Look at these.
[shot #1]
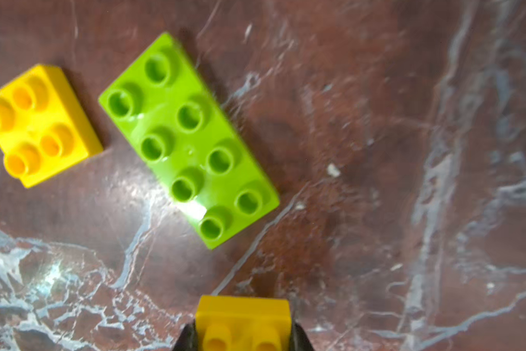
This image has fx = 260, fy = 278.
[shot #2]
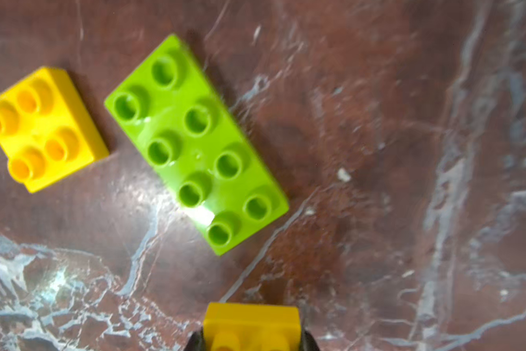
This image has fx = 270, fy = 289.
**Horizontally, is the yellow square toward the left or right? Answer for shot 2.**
Left

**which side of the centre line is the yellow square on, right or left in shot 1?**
Left

